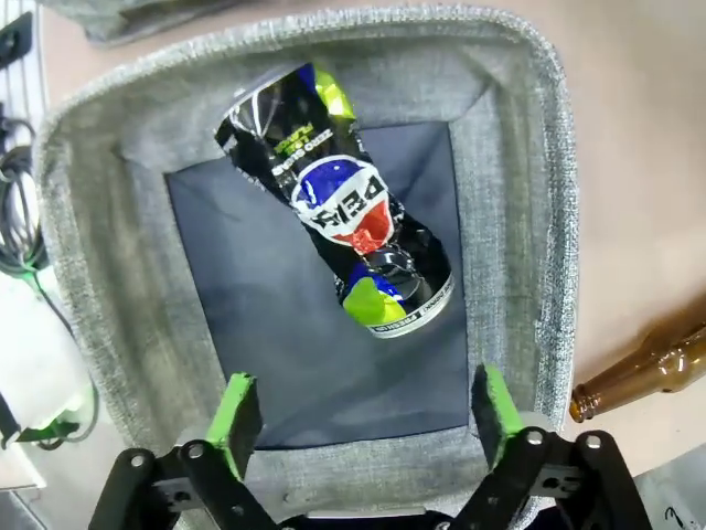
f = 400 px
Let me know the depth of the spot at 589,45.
roughly 18.7 cm
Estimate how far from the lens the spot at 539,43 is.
roughly 11.7 cm
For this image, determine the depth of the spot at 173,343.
roughly 23.8 cm
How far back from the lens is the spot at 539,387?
roughly 18.2 cm
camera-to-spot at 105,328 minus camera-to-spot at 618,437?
roughly -11.4 cm
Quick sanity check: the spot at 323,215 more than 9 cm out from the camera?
yes
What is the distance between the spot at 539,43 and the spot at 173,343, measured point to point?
roughly 25.5 cm
